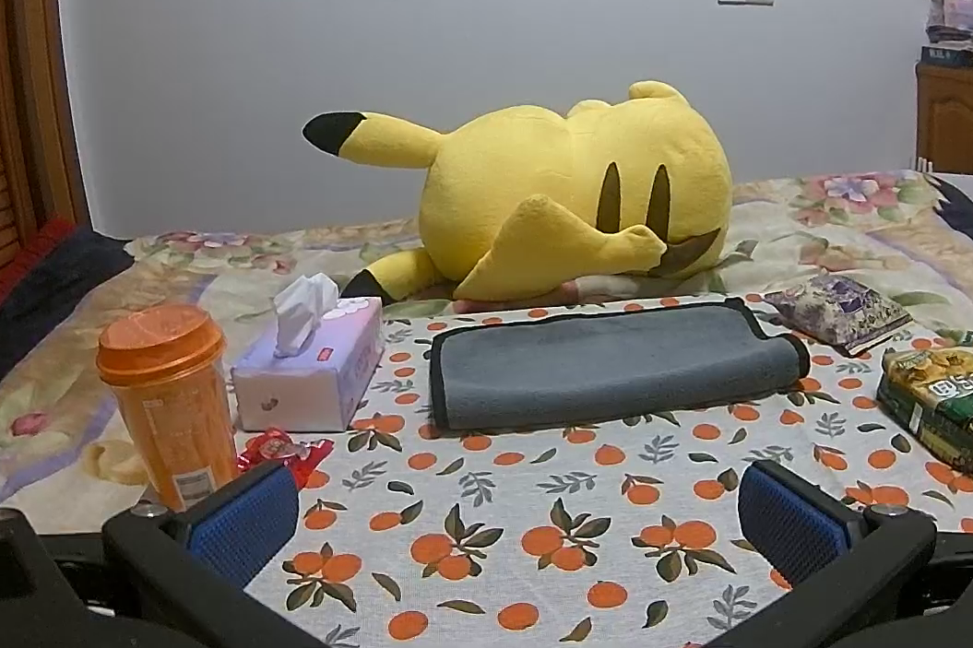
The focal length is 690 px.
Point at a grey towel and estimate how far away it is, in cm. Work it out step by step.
Location: (609, 364)
Opposite edges: (429, 387), (802, 342)
Size in pixels = √((802 - 429)² + (387 - 342)²) = 376 px
Physical size ≈ 30.6 cm
Depth = focal length · physical size / size in pixels = 690 · 30.6 / 376 = 56.2 cm
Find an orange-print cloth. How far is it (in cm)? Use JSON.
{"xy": [516, 528], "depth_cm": 40.3}
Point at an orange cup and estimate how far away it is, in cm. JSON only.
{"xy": [170, 404], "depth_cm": 35.8}
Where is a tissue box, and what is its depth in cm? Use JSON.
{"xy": [308, 376], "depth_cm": 50.3}
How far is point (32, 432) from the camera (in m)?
0.51
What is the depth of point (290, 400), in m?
0.51
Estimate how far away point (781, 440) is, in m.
0.47
